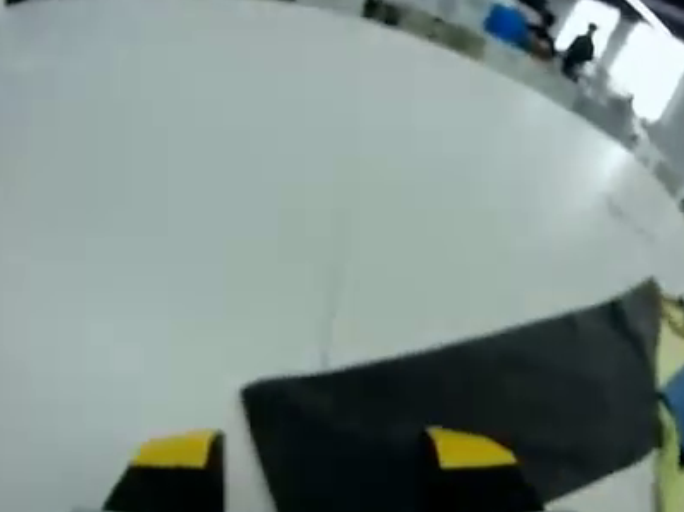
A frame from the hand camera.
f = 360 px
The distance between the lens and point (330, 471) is thirteen centimetres.
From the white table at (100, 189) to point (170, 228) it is six centimetres.
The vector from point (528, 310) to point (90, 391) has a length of twenty-six centimetres.
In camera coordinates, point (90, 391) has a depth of twelve centimetres.
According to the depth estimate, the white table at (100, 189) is nineteen centimetres from the camera.
